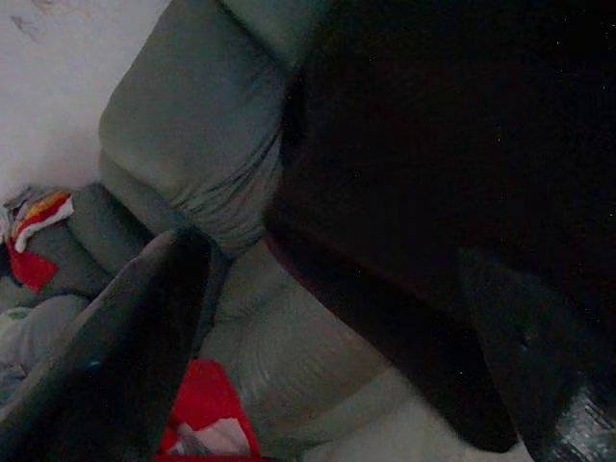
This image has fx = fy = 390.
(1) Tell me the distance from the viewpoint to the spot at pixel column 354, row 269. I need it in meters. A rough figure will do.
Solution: 0.12 m.
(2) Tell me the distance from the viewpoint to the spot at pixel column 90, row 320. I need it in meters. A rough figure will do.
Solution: 0.06 m.
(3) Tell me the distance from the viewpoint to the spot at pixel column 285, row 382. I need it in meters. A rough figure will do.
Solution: 0.67 m.
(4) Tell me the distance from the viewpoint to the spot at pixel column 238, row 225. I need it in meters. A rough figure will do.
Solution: 0.99 m.
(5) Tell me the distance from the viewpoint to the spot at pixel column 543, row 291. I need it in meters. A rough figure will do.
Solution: 0.07 m.
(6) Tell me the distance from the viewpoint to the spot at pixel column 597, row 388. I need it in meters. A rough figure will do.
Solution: 0.06 m.
